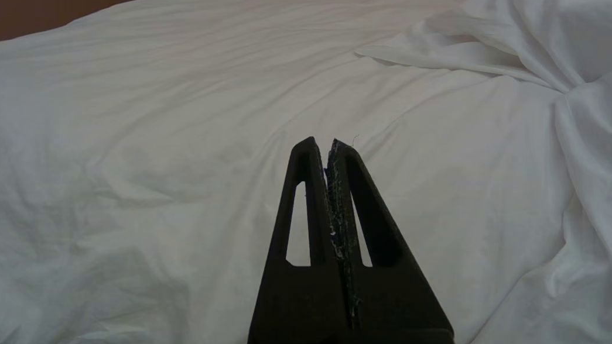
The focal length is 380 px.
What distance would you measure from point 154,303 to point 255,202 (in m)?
0.14

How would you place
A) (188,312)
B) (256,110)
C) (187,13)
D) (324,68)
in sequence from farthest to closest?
(187,13) > (324,68) > (256,110) > (188,312)

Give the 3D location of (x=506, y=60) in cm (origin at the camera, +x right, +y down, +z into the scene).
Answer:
(27.8, -15.5, 52.3)

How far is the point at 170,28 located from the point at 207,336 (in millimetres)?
634

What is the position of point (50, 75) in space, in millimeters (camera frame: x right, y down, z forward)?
(-347, -131, 500)

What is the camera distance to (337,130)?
412 millimetres

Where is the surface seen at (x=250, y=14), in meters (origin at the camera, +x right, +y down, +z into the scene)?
(-0.133, -0.381, 0.904)

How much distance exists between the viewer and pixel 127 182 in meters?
0.39

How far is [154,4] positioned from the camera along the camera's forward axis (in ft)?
3.22

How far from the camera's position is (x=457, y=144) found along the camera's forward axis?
0.41m

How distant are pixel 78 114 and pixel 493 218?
1.557 ft

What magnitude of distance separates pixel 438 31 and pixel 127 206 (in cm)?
55.4

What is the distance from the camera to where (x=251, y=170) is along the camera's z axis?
0.39m

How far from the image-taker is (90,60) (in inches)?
22.39

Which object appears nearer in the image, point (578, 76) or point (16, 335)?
point (16, 335)

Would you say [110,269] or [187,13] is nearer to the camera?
[110,269]

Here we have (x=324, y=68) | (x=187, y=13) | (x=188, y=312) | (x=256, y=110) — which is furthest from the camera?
(x=187, y=13)

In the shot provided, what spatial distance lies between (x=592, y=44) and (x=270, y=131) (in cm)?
38.9

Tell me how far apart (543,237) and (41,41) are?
79.0 centimetres

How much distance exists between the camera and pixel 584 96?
41.3cm

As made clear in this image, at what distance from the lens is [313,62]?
1.877 ft

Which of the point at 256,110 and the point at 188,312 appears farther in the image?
the point at 256,110

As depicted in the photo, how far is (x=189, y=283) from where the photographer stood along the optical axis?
0.36 meters
